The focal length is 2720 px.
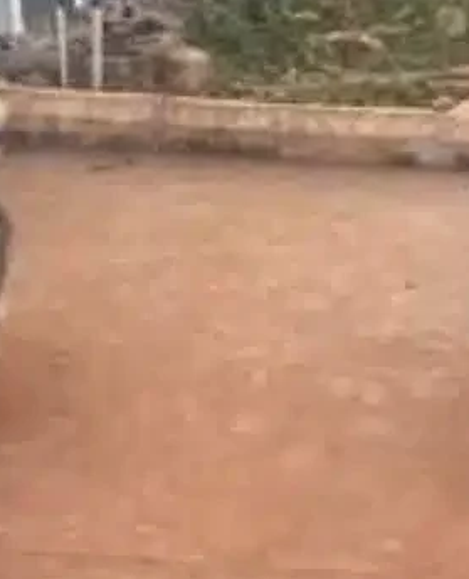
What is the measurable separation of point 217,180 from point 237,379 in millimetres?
2644

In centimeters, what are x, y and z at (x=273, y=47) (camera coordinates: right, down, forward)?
(16, -97, 1092)

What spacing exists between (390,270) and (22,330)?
115 cm

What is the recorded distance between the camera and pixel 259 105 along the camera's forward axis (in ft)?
30.5

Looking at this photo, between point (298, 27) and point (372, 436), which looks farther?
point (298, 27)

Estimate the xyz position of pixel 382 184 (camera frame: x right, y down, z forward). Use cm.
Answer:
(47, -33, 862)

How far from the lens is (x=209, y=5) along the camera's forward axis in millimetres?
11499

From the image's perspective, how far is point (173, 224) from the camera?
314 inches

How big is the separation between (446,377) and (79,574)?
154 cm

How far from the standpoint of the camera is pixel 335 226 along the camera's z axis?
26.0 feet

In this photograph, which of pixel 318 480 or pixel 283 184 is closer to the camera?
pixel 318 480

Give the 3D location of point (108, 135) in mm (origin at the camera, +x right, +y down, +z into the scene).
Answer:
(-433, -528, 9321)

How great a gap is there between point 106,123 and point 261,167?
0.67m

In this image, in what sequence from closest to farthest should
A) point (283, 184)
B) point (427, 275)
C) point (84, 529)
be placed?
point (84, 529)
point (427, 275)
point (283, 184)

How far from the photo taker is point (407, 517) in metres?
5.13

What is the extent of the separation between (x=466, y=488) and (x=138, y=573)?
795mm

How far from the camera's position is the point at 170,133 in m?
9.27

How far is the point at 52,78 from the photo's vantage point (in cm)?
1020

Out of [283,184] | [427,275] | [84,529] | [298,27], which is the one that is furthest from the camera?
[298,27]

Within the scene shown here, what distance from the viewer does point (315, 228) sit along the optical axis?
7.90 m

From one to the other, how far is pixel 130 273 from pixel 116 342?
30.9 inches

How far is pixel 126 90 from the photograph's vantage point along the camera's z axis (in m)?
10.0

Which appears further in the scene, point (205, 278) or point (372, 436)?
point (205, 278)
